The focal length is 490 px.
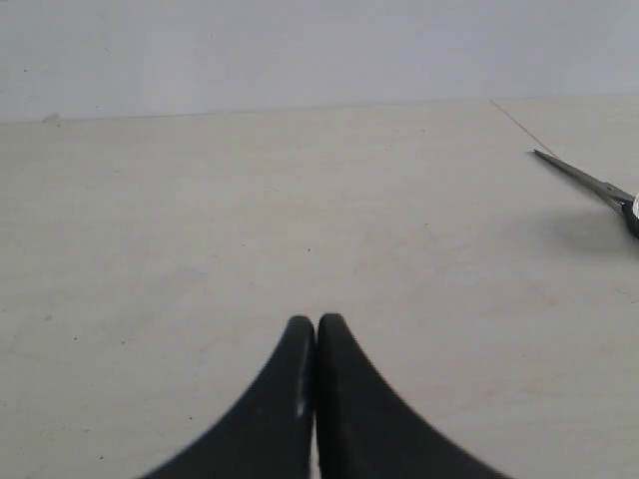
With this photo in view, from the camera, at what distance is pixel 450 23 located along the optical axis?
64.6 cm

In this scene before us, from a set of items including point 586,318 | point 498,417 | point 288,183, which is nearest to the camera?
point 498,417

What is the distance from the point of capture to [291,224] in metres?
0.468

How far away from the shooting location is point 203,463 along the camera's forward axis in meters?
0.061

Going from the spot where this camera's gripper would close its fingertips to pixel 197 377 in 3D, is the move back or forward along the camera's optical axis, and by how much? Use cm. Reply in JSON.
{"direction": "forward", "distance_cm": 20.4}

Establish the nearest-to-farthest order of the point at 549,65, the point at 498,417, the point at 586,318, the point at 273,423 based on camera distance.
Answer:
1. the point at 273,423
2. the point at 498,417
3. the point at 586,318
4. the point at 549,65

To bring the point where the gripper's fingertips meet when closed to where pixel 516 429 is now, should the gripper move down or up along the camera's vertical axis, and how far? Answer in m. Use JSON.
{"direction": "down", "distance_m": 0.094}

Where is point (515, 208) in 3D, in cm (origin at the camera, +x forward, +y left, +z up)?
(49.5, -19.7, 1.0)

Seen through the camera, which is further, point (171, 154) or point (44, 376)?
point (171, 154)

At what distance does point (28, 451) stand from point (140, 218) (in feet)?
0.763

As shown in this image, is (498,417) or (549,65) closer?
(498,417)

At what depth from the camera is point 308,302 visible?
1.251 ft

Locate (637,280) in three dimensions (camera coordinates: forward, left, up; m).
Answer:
(0.407, -0.261, -0.052)

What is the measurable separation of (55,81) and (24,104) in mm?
54

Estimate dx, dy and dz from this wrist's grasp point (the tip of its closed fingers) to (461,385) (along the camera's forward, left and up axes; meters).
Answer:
(0.201, -0.094, -0.077)

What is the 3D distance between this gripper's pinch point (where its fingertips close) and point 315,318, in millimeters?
250

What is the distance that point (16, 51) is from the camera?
59.1 centimetres

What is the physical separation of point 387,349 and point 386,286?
65 millimetres

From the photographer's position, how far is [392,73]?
679 millimetres

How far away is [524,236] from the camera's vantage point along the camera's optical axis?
0.457m

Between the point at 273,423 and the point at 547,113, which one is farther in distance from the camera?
the point at 547,113

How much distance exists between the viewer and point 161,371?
1.075ft

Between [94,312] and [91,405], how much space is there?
83 millimetres

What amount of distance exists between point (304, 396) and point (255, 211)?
0.411 m

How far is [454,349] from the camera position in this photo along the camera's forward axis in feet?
1.135

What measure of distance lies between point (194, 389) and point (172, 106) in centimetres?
44.7

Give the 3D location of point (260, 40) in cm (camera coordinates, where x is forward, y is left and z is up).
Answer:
(62.4, 7.3, 22.4)
